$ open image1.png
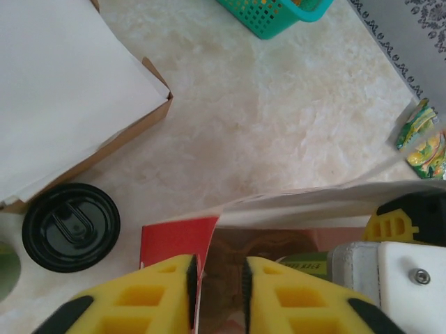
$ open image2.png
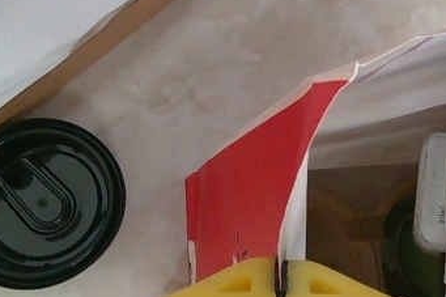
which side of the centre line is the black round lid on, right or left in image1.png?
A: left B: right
A: left
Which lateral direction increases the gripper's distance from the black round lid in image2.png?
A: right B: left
A: right
